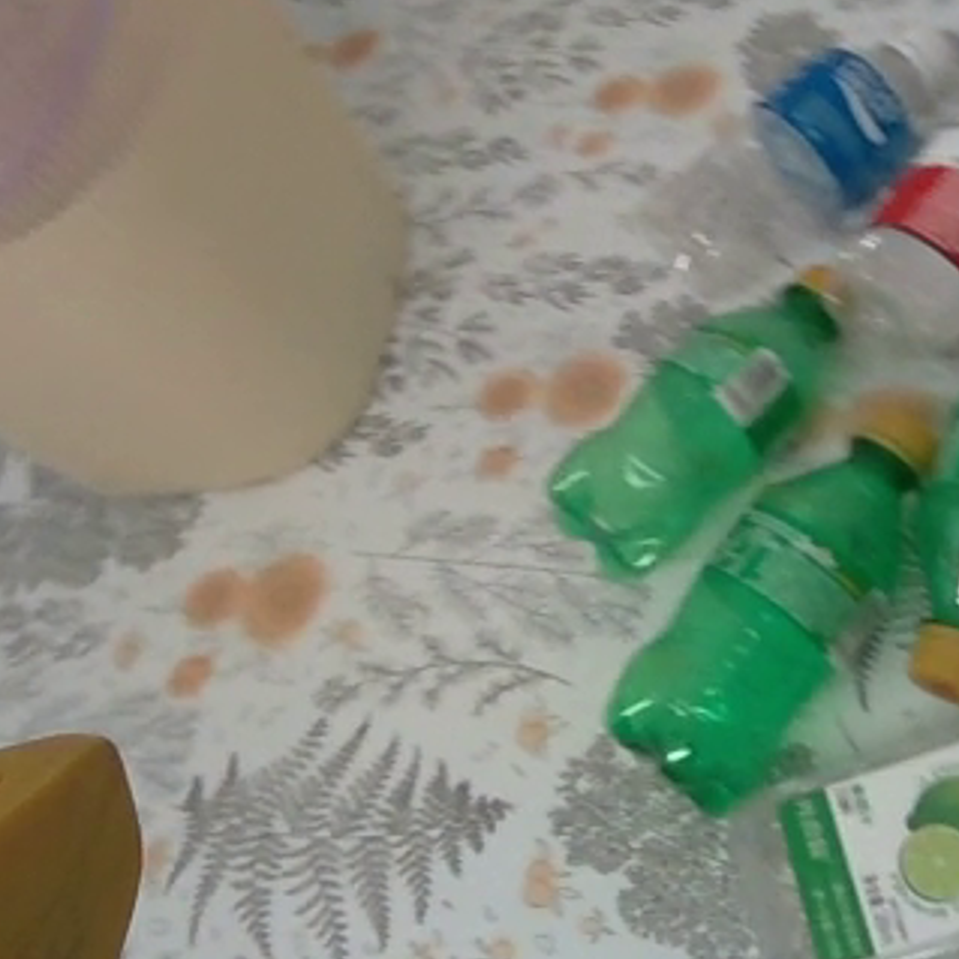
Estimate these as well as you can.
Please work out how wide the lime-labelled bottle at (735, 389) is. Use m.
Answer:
Approximately 0.06 metres.
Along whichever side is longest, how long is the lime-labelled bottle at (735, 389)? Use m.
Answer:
It's 0.15 metres long.
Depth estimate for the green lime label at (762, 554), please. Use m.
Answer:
It's roughly 0.41 metres from the lens.
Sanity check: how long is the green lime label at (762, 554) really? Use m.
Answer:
Around 0.05 metres long.
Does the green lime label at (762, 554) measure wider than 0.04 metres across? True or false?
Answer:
False
